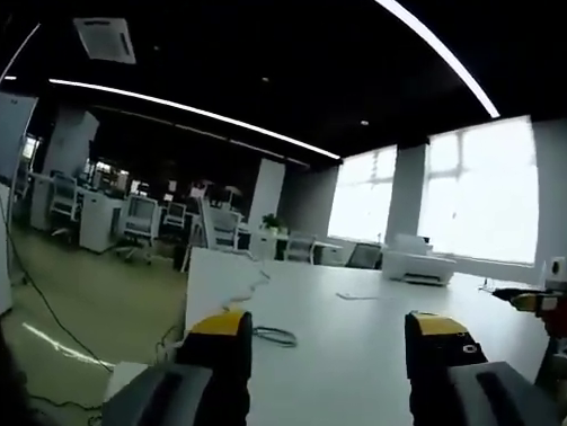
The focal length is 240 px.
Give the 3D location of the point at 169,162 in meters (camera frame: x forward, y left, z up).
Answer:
(4.832, 2.610, 1.080)

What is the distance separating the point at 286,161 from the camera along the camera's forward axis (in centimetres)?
597.3

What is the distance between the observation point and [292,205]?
5.897m

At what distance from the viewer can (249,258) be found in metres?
1.127

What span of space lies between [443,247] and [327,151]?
298.5 centimetres

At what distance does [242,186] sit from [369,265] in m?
3.494

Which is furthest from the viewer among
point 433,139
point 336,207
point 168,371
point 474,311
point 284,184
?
point 284,184

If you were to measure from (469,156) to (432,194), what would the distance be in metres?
0.779

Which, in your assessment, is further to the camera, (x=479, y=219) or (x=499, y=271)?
(x=479, y=219)

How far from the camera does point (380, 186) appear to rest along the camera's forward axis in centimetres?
385.0

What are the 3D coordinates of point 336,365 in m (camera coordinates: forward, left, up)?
(0.282, -0.066, -0.220)

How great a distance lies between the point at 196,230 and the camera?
4119 mm

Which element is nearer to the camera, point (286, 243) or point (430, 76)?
point (430, 76)

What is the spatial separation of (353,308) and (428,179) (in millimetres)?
3078

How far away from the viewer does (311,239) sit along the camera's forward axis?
361.5 centimetres

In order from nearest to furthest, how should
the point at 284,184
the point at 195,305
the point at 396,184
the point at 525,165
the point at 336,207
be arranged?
1. the point at 195,305
2. the point at 525,165
3. the point at 396,184
4. the point at 336,207
5. the point at 284,184

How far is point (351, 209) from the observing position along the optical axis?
14.667ft

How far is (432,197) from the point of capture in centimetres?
281.2

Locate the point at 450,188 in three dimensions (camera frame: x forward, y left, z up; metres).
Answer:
(2.562, -2.194, 0.313)

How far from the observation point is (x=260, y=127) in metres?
4.131

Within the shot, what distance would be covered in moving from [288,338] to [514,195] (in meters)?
2.883

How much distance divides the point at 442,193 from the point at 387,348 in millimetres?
3082

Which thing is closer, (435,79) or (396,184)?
(435,79)
